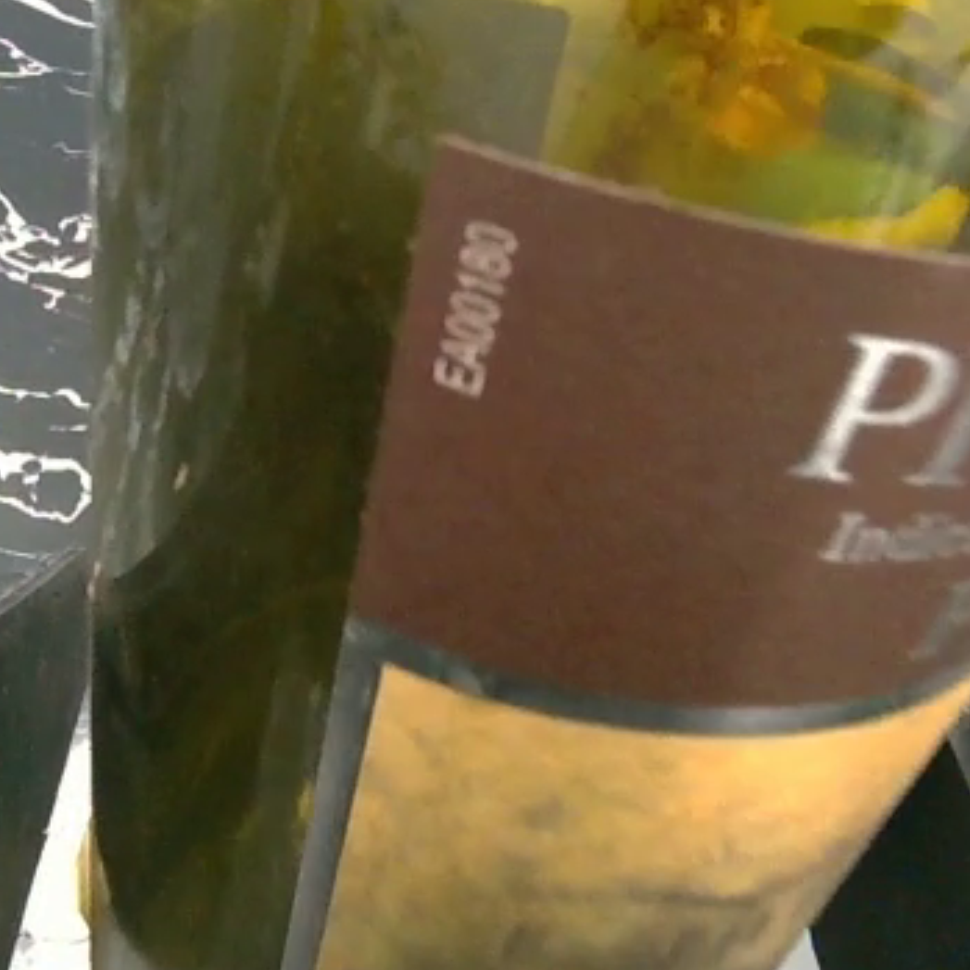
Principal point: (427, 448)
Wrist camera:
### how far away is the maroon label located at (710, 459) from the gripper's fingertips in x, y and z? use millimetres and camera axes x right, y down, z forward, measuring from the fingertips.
(14, -18, -102)

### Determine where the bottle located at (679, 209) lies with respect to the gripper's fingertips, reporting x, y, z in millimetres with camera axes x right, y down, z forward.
(12, -27, -108)

